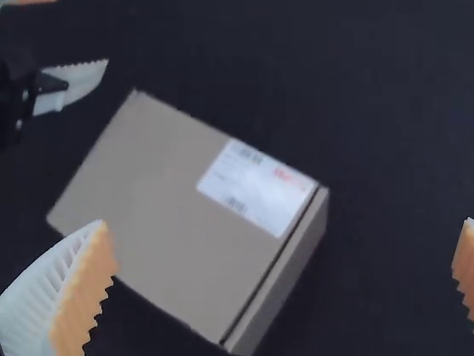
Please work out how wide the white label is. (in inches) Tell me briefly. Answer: Looks like 1.8 in.
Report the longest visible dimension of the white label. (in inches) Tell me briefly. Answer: 2.7 in or so.
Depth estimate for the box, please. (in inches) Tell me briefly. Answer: 11.9 in or so.
